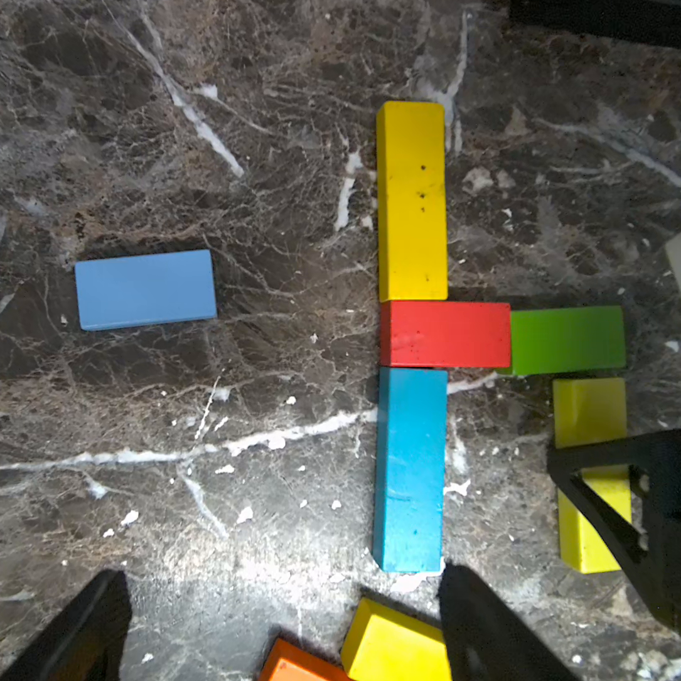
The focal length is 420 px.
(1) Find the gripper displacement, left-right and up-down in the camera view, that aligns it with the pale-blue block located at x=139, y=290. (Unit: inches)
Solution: 2.5 in to the left, 0.9 in up
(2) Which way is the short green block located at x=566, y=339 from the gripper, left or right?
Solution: right
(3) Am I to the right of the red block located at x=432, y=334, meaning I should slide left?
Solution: no
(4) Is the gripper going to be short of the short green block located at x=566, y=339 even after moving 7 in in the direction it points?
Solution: no
